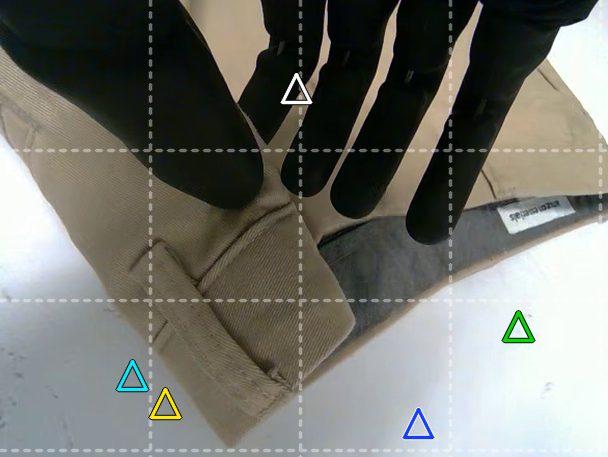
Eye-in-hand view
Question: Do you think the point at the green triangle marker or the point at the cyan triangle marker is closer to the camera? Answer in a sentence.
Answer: It's the point at the cyan triangle marker.

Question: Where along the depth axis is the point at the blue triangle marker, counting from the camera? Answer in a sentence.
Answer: That's 16.2 cm.

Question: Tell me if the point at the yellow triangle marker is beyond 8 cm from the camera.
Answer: Yes.

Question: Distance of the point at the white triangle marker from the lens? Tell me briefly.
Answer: About 13.3 cm from the camera.

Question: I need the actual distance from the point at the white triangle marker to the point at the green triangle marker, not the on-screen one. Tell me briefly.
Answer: 15.8 cm

